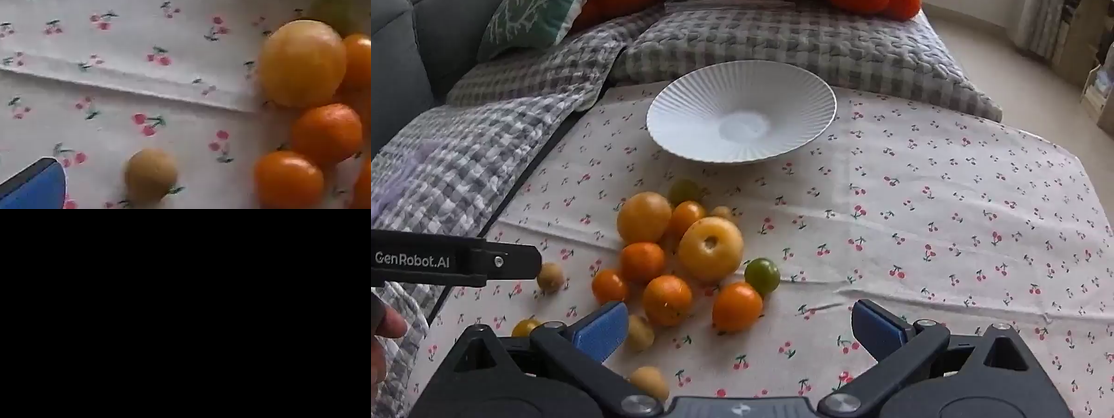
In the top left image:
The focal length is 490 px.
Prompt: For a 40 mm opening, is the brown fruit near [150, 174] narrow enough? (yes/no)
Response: Yes

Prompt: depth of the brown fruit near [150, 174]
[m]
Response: 0.227

